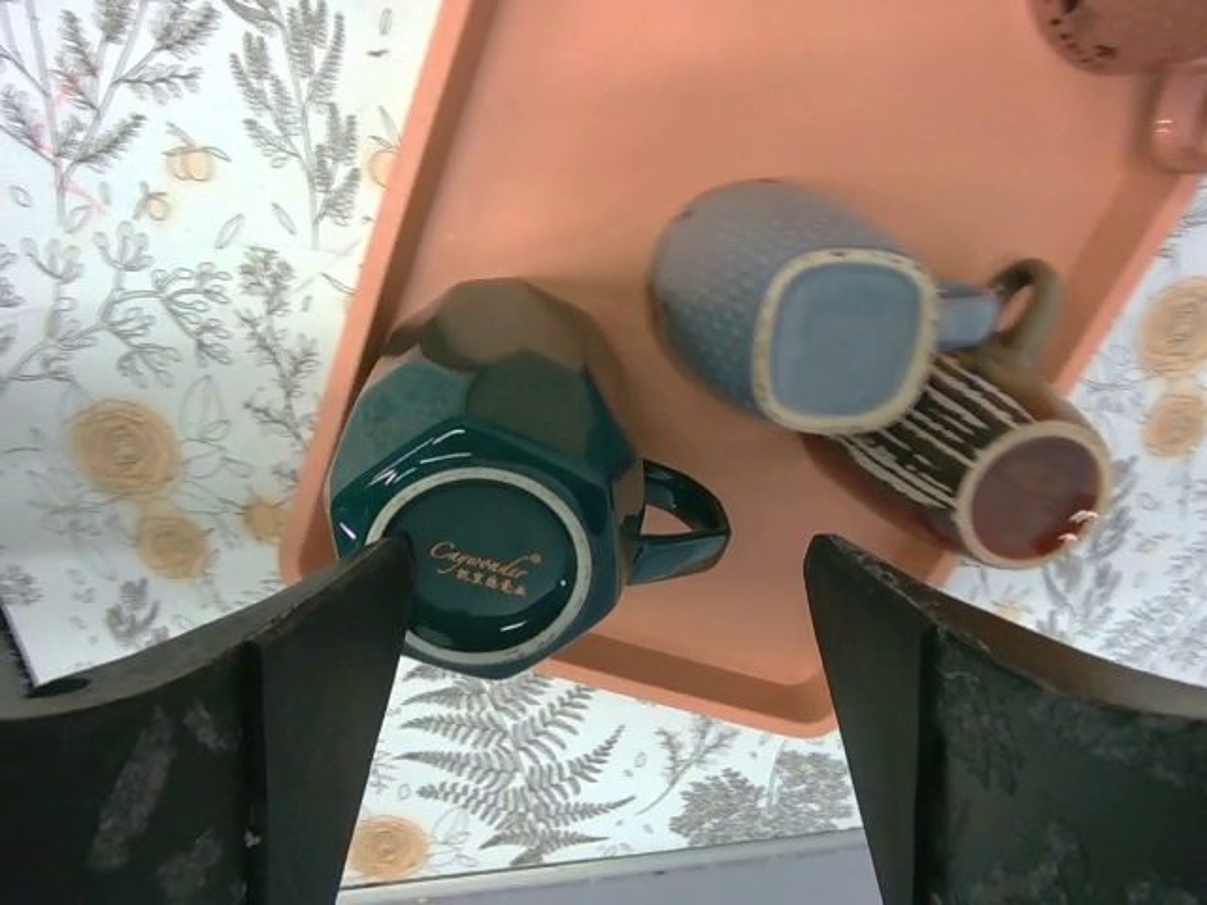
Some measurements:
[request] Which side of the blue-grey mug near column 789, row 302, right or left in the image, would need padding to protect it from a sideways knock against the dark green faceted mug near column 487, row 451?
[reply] left
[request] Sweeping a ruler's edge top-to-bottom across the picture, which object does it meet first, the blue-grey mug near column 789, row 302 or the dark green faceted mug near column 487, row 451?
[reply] the blue-grey mug
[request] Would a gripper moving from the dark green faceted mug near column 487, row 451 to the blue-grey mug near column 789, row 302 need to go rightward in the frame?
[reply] yes
